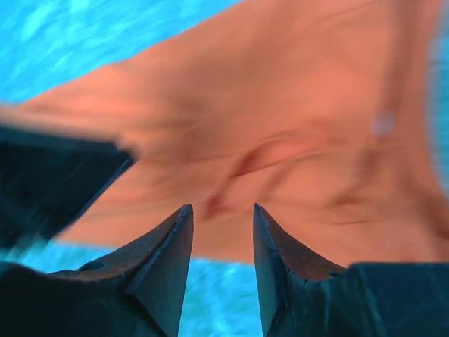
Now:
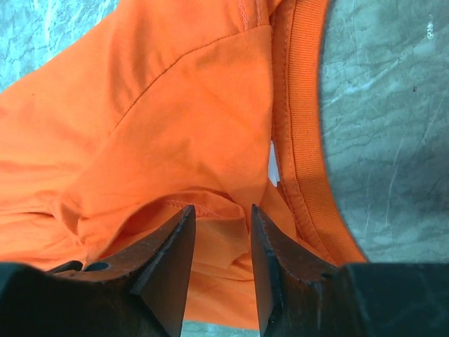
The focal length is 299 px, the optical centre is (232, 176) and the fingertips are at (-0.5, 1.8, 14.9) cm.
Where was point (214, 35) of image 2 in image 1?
[360, 2]
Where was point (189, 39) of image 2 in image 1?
[330, 8]
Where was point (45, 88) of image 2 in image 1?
[181, 51]
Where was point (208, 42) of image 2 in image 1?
[353, 8]
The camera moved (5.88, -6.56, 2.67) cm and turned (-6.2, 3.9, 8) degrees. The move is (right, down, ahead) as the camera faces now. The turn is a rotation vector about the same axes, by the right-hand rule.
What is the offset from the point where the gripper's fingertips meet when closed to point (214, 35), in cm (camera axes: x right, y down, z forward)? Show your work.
Same point in image 1: (360, 2)
Lens distortion: small
With the camera's turn undone = (360, 2) rotated by (6.2, -3.9, -8) degrees = (317, -55)
Disparity in x = 317 - 214 = 103 px
Pixels from centre = 317 - 232 = 85 px
Depth = (focal length * move right - pixels from centre * move ahead) / disparity = (299 * 5.88 - 85 * 2.67) / 103 = (1758.12 - 226.95) / 103 = 1531.17 / 103 = 14.9 cm
Right of the camera = (x - centre x) * depth / focal length = (214 - 232) * 14.9 / 299 = -0.9 cm
Down from the camera = (y - centre y) * depth / focal length = (35 - 176) * 14.9 / 299 = -7.0 cm
Offset = (right, down, depth) - fingertips = (-0.9, -7.0, 14.9) - (-0.5, 1.8, 14.9) = (-0.4, -8.8, 0.0) cm
Between the fingers? no
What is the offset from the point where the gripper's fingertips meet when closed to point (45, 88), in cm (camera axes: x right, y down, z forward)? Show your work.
Same point in image 1: (181, 51)
Lens distortion: small
With the camera's turn undone = (181, 51) rotated by (6.2, -3.9, -8) degrees = (136, 19)
Disparity in x = 136 - 45 = 91 px
Pixels from centre = 136 - 232 = -96 px
Depth = (focal length * move right - pixels from centre * move ahead) / disparity = (299 * 5.88 - (-96) * 2.67) / 91 = (1758.12 - (-256.32)) / 91 = 2014.44 / 91 = 22.1 cm
Right of the camera: about -14.0 cm
Down from the camera: about -6.6 cm
Offset = (right, down, depth) - fingertips = (-14.0, -6.6, 22.1) - (-0.5, 1.8, 14.9) = (-13.5, -8.4, 7.2) cm
Between the fingers? no
